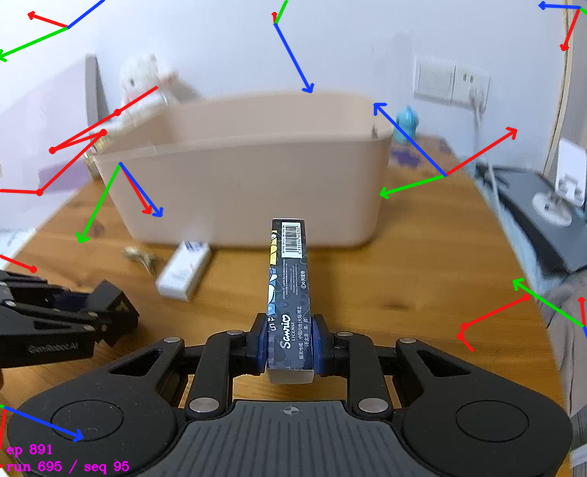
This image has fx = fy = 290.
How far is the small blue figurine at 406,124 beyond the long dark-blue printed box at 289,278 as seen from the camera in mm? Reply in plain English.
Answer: by 352mm
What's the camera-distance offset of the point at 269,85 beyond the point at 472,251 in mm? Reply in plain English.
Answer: Estimated 299mm.
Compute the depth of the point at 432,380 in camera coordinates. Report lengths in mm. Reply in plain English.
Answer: Approximately 62mm.
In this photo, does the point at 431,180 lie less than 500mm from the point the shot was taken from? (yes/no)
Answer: Yes.
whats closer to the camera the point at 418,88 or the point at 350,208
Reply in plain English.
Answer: Closer: the point at 350,208
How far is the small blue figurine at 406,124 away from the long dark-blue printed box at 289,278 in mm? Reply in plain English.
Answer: Roughly 482mm.
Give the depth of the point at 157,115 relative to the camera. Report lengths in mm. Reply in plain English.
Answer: Depth: 351mm.
